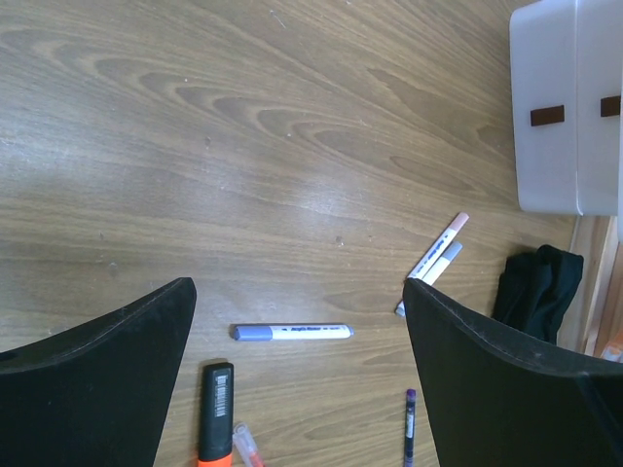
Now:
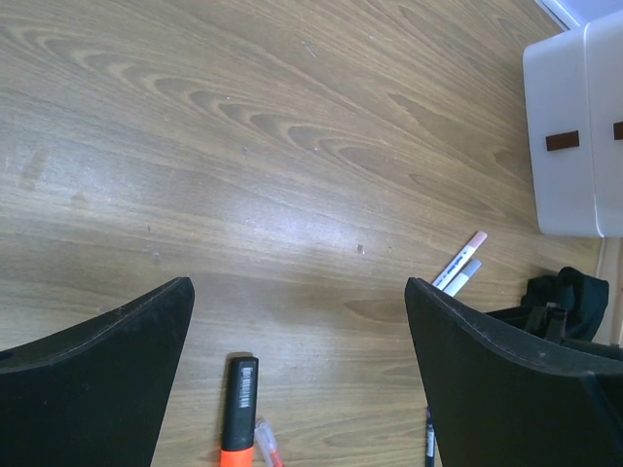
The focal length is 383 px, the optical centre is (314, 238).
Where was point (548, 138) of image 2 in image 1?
[533, 113]
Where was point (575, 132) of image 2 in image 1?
[561, 107]
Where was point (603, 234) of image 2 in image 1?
[582, 212]
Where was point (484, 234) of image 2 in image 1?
[465, 216]
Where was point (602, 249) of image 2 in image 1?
[577, 222]
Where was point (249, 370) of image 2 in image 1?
[224, 378]
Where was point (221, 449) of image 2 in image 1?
[198, 458]
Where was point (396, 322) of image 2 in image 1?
[376, 312]
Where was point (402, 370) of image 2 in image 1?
[383, 358]
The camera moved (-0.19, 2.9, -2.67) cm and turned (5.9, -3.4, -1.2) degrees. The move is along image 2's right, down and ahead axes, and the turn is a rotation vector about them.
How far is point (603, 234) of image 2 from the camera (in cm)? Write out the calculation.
Match in image 1: (582, 212)
Lens distortion: small
Without the rotation = (582, 212) rotated by (-5.9, 3.4, 1.2) degrees = (617, 257)
Shift in y = 257 − 234 = 23 px
Pixels from centre = 257 − 238 = 19 px
Depth = (focal length × move down − pixels from centre × move ahead) / shift = (383 × 2.9 − 19 × (-2.67)) / 23 = (1110.7 − (-50.73)) / 23 = 1161.43 / 23 = 50.5 cm
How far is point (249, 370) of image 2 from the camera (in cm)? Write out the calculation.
Match in image 1: (224, 378)
Lens distortion: small
Without the rotation = (224, 378) rotated by (-5.9, 3.4, 1.2) degrees = (241, 421)
Shift in y = 421 − 370 = 51 px
Pixels from centre = 421 − 238 = 183 px
Depth = (focal length × move down − pixels from centre × move ahead) / shift = (383 × 2.9 − 183 × (-2.67)) / 51 = (1110.7 − (-488.61)) / 51 = 1599.31 / 51 = 31.4 cm
